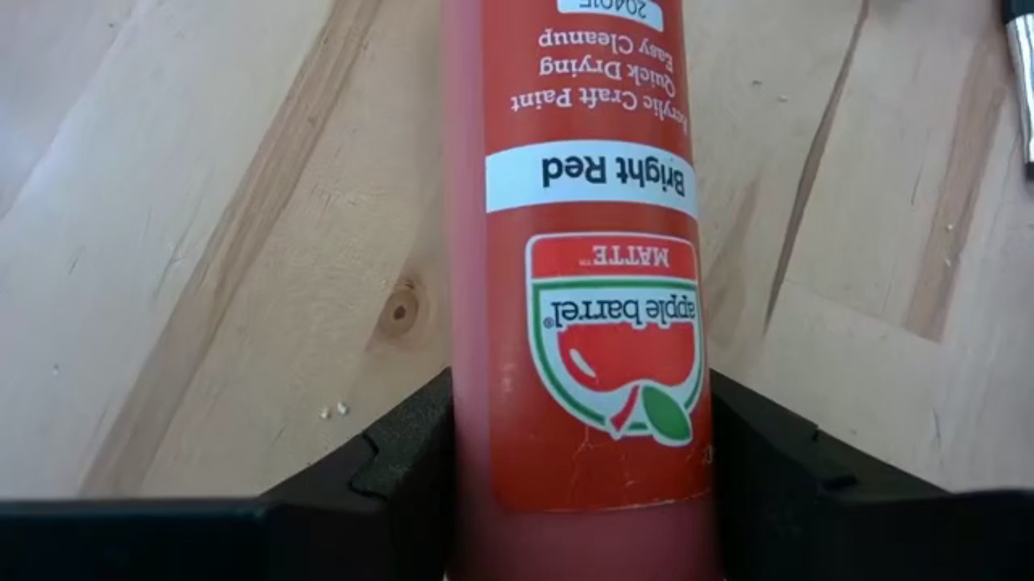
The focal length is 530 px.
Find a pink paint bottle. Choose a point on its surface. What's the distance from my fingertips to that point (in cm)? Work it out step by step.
Where the fingertips would meet: at (570, 387), depth: about 11.0 cm
Pink paint bottle: at (584, 392), depth: about 6.9 cm
Ahead = object depth - fingertip depth = 6.9 - 11.0 = -4.1 cm
Right of the fingertips: about -0.2 cm
Down from the fingertips: about -0.6 cm
Distance = sqrt(ahead^2 + right^2 + down^2) = sqrt((-4.1)^2 + (-0.2)^2 + (-0.6)^2) = 4.1 cm
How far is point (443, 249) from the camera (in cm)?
12.3
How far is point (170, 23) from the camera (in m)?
0.13
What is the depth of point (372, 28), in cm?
13.0
